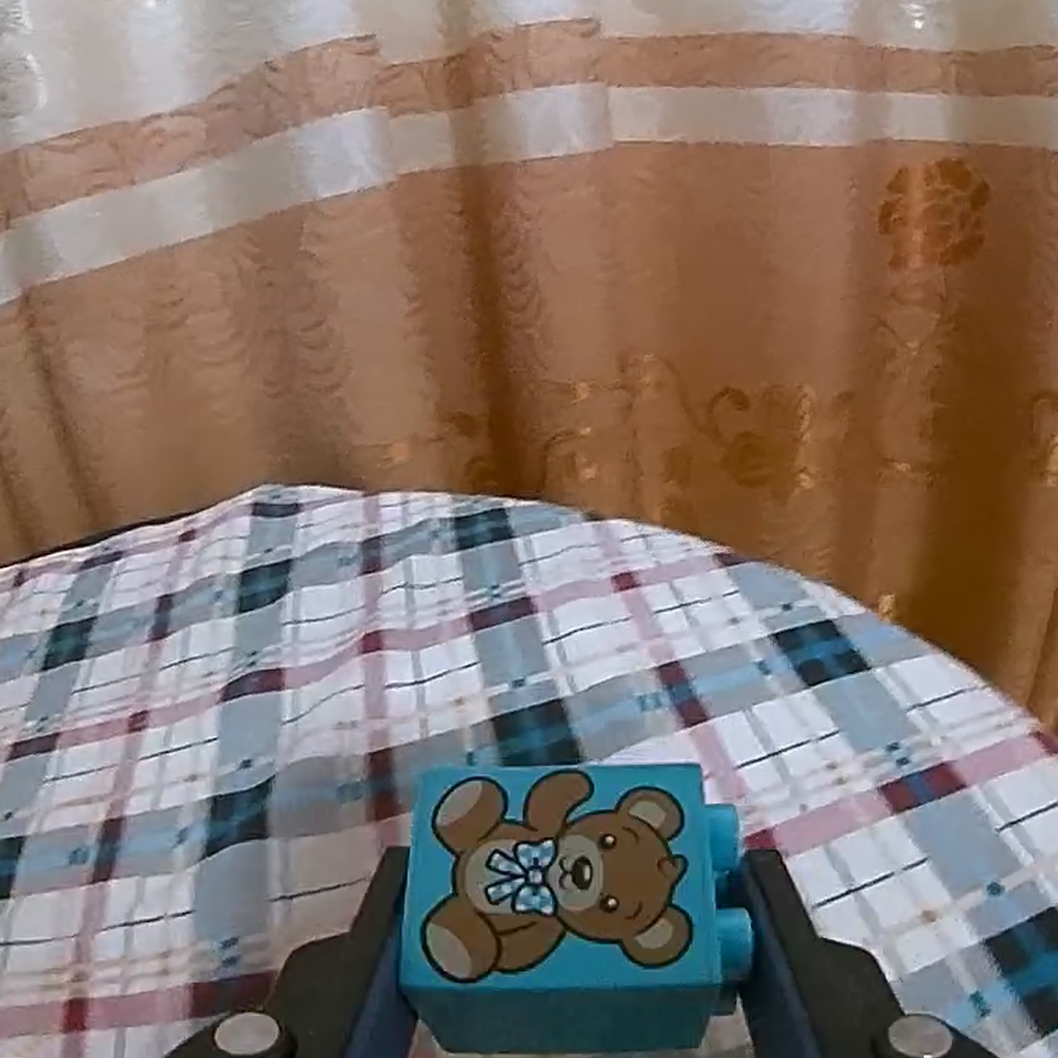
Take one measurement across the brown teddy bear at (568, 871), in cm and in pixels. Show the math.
Physical size ≈ 2.8 cm
Opposite edges: (453, 881), (684, 862)
Size in the image = √((684 − 453)² + (881 − 862)²) = 232 px
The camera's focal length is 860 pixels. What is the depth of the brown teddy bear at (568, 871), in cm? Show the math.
Depth = focal length × physical size / size in the image = 860 × 2.8 / 232 = 10.4 cm
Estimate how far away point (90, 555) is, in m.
0.322
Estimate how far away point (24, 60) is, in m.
0.247
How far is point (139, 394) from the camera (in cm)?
34.7
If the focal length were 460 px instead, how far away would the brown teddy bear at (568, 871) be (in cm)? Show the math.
Depth = focal length × physical size / size in the image = 460 × 2.8 / 232 = 5.6 cm
